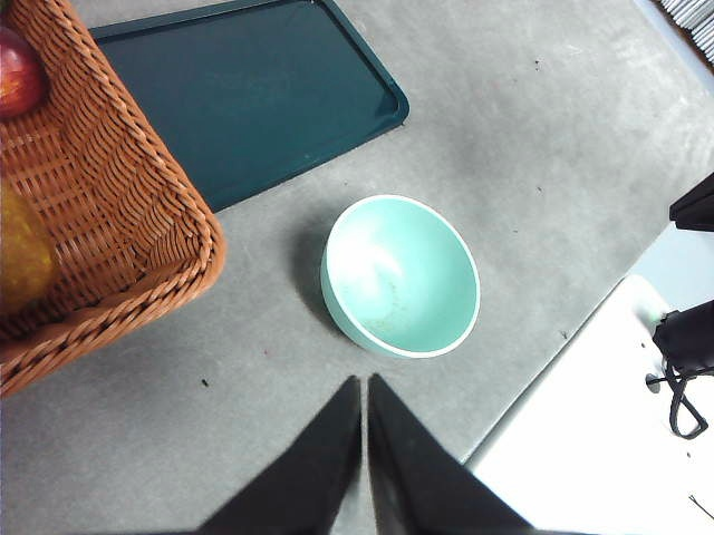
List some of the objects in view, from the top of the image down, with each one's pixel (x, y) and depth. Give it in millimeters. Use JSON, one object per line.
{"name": "red apple", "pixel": [23, 80], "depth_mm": 285}
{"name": "dark green tray", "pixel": [249, 97], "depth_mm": 412}
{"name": "brown wicker basket", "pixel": [135, 242], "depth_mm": 318}
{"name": "yellow brown fruit", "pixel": [28, 256], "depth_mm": 212}
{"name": "mint green bowl", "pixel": [397, 278], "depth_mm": 413}

